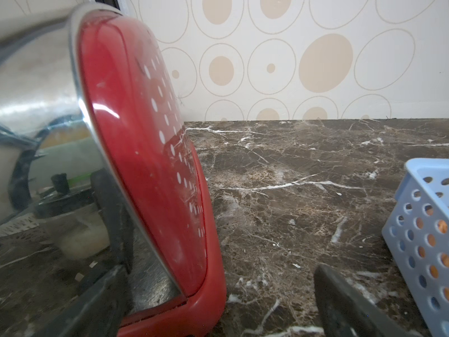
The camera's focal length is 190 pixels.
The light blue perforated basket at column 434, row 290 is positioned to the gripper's right.
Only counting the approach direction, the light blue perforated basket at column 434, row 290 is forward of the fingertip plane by 20 millimetres.
